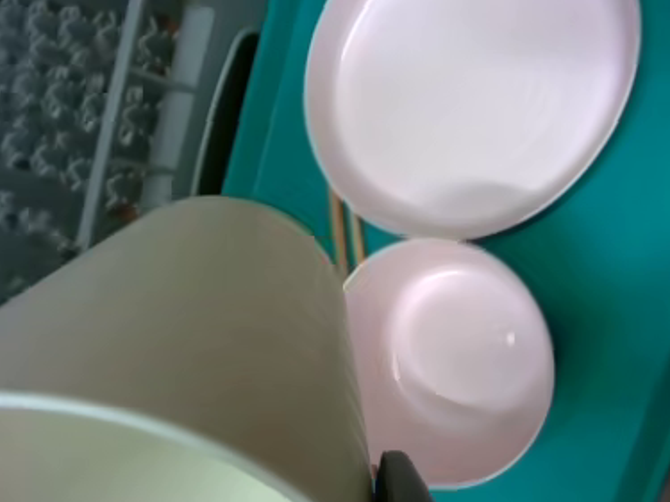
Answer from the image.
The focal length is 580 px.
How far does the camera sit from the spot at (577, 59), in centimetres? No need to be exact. 28 cm
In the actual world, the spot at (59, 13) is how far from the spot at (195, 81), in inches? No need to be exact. 9 in
